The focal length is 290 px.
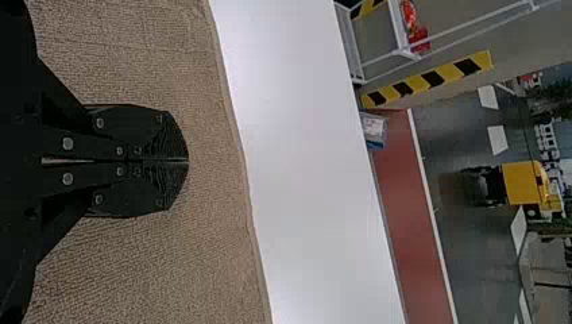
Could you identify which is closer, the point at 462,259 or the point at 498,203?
the point at 462,259

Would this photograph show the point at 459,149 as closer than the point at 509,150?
Yes

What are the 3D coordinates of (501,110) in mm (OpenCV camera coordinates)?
(5253, -1240, 7068)

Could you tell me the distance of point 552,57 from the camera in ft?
5.623

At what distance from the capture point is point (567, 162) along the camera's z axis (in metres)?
10.813

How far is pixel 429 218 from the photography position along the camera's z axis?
268.1 centimetres

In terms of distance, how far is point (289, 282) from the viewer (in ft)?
0.925

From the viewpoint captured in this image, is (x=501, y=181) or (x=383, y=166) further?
(x=501, y=181)

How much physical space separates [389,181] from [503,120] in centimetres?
661.0

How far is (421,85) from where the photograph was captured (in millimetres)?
1835

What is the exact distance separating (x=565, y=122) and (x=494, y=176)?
10250 millimetres

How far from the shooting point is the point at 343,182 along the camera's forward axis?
1.225ft

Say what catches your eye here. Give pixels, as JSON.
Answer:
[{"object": "towel", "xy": [155, 54]}]

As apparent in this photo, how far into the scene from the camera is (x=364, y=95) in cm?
207.8

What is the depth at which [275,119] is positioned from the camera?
0.307m

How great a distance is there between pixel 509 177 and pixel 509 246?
1.890 meters

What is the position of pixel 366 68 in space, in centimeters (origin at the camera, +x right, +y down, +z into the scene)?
(55.7, -64.5, 202.9)

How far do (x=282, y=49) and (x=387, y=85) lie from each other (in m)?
1.802
